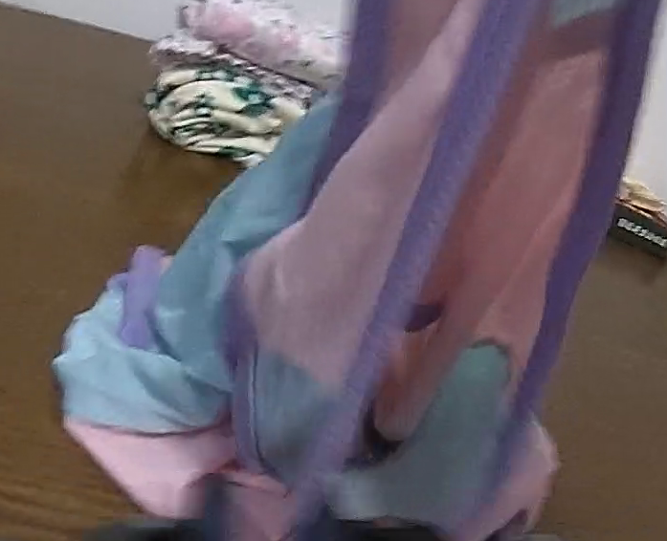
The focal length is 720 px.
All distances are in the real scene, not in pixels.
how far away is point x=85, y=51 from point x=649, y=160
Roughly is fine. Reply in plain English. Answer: distance from point x=649, y=160 to point x=85, y=51 is roughly 25 inches
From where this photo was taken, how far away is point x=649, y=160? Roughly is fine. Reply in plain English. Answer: In camera coordinates, point x=649, y=160 has a depth of 32 inches.
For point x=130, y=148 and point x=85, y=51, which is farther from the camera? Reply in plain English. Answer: In terms of distance to the camera, between point x=130, y=148 and point x=85, y=51 the larger belongs to point x=85, y=51.
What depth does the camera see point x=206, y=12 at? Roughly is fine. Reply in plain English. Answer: Relative to the camera, point x=206, y=12 sits at a depth of 18 inches.
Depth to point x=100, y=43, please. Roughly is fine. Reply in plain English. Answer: The distance from the camera to point x=100, y=43 comes out to 23 inches.
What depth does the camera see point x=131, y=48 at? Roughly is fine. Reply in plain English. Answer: Point x=131, y=48 sits 24 inches from the camera.
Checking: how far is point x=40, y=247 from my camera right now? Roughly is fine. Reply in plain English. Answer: The z-distance from the camera to point x=40, y=247 is 11 inches.
